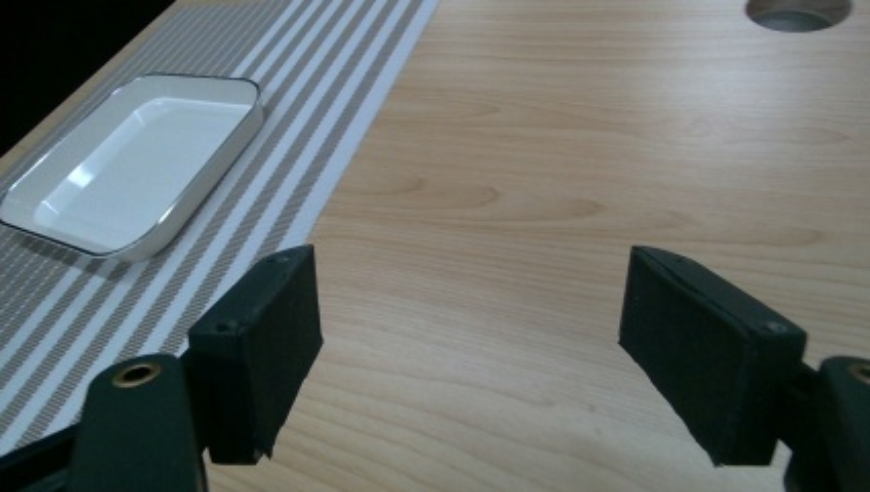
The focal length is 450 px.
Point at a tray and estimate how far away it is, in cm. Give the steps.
Location: (107, 197)
Edges: (61, 243), (225, 79)
Span in pixels = √((225 − 61)² + (243 − 79)²) = 232 px
True span ≈ 15.4 cm
Depth = focal length × true span ÷ span in pixels = 450 × 15.4 ÷ 232 = 29.9 cm
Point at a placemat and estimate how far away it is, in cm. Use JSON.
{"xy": [91, 312], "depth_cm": 24.4}
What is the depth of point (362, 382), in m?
0.187
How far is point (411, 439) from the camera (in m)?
0.170
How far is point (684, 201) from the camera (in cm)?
20.0
